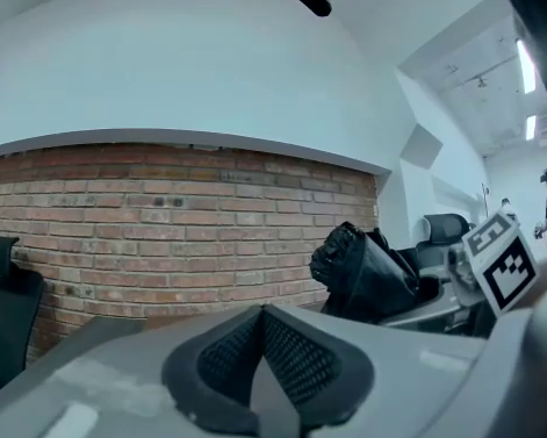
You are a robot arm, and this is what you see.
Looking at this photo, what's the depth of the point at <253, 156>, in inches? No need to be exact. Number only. 28
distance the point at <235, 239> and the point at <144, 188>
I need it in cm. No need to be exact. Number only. 40
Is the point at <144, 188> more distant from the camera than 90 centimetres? no
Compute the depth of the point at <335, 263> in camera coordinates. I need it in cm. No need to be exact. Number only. 22
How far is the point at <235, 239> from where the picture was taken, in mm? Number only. 659
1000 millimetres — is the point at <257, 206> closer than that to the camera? yes
